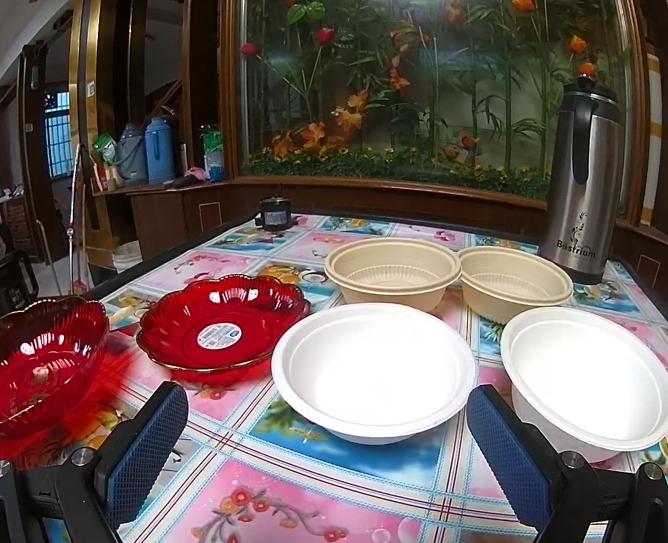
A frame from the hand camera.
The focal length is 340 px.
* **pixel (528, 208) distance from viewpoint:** 110 cm
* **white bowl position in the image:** (372, 373)
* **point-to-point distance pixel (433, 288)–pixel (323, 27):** 133 cm
